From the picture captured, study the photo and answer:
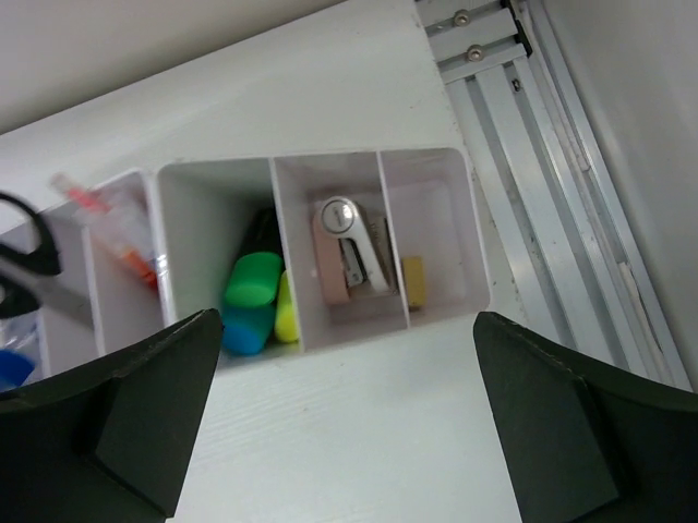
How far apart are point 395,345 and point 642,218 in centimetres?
20.5

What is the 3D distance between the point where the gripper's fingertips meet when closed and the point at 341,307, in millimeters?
144

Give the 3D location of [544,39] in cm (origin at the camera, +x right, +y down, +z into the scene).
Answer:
(15.5, -17.1, 33.0)

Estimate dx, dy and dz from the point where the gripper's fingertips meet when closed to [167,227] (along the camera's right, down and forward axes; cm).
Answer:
(-7.6, -3.5, 3.5)

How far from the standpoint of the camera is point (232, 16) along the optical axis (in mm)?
301

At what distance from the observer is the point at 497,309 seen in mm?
298

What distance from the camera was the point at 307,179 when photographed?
0.243m

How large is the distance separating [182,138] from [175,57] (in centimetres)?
6.3

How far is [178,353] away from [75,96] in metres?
0.312

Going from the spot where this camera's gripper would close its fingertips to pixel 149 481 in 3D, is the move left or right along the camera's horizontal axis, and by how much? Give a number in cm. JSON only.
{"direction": "left", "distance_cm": 4.5}

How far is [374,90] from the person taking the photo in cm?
30.8

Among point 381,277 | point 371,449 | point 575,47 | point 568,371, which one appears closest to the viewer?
point 568,371

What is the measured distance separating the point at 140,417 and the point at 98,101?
12.59 inches

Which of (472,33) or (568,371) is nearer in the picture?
(568,371)

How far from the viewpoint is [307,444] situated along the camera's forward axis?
30.6 centimetres

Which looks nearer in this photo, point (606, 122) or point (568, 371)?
point (568, 371)

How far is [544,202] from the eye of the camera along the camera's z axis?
0.313 m

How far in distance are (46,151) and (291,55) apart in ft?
0.681

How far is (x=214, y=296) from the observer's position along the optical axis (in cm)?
21.4

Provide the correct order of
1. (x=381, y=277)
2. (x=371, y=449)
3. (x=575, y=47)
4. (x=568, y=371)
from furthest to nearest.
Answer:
(x=575, y=47) > (x=371, y=449) > (x=381, y=277) > (x=568, y=371)

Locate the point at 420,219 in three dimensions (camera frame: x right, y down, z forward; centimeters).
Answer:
(5.2, -2.8, 29.9)

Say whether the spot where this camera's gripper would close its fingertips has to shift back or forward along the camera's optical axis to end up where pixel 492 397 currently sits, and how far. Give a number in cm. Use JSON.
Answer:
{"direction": "back", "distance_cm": 2.0}

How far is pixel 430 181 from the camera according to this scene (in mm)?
297

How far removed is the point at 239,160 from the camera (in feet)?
0.647

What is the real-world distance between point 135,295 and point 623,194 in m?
0.340

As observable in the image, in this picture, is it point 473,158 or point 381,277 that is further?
point 473,158

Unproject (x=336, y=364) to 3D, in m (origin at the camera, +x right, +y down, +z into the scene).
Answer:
(-0.006, 0.075, 0.307)
